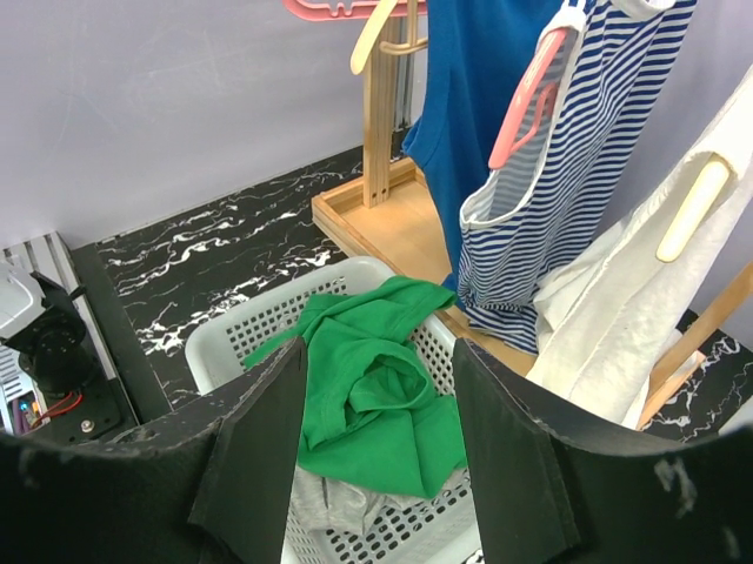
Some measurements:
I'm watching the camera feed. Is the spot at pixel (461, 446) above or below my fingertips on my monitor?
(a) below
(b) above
a
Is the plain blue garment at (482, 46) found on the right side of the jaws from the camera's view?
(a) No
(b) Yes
b
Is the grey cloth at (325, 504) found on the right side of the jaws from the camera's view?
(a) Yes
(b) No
b
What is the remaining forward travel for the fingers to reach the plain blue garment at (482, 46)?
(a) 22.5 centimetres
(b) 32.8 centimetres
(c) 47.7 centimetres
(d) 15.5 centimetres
b
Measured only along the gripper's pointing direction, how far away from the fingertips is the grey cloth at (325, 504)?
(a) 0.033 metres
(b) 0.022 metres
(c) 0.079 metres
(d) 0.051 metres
d
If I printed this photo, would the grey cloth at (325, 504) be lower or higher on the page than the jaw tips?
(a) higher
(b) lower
b
